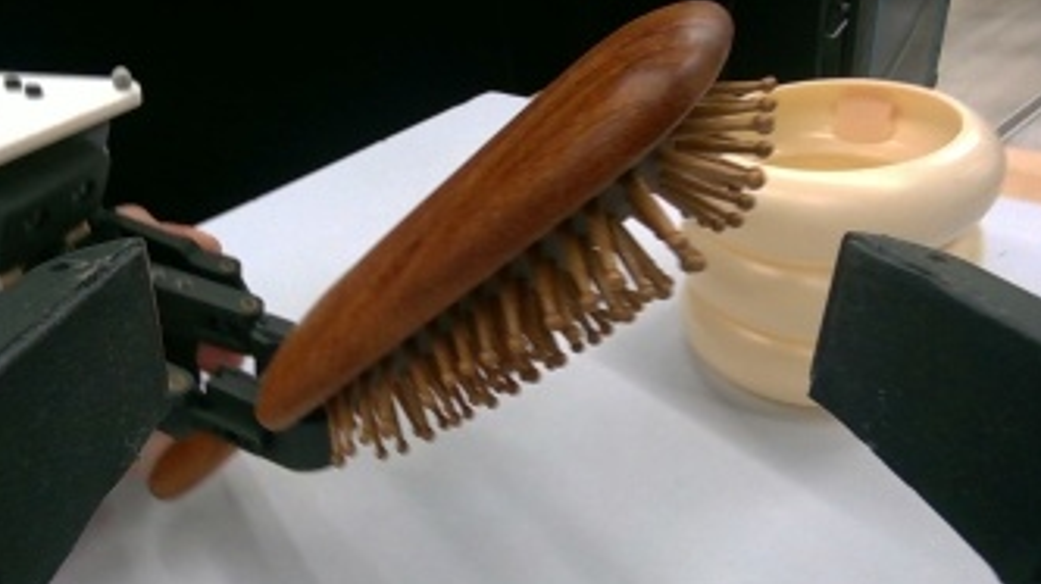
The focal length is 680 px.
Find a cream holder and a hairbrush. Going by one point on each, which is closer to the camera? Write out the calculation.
Cream holder: at (851, 179), depth ≈ 20.8 cm
Hairbrush: at (470, 251), depth ≈ 12.2 cm
Comparison: 12.2 < 20.8
Closer to the camera: hairbrush
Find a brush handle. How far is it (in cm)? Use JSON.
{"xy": [633, 107], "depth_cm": 11.0}
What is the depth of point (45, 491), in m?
0.07
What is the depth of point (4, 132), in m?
0.18
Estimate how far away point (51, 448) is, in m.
0.07
